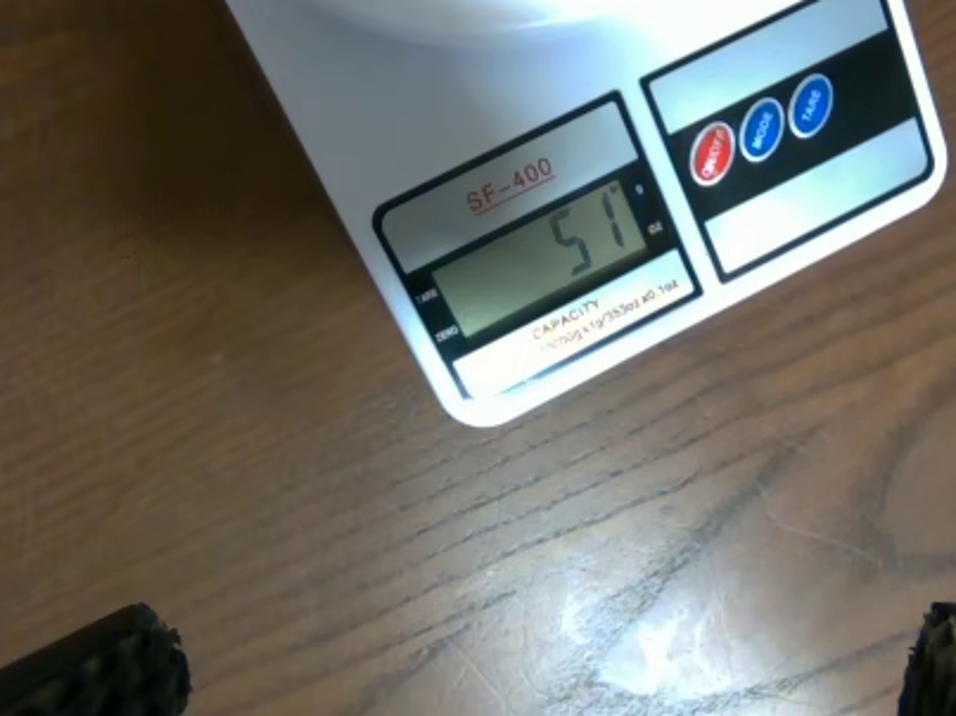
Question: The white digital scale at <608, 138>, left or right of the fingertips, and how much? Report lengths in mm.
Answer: 13 mm to the right

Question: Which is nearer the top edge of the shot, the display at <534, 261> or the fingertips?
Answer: the display at <534, 261>

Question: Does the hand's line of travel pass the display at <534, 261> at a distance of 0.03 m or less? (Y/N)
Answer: Y

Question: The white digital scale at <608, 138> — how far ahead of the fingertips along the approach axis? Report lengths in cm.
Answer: 12.5 cm

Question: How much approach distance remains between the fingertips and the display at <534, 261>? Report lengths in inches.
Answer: 4.5 in

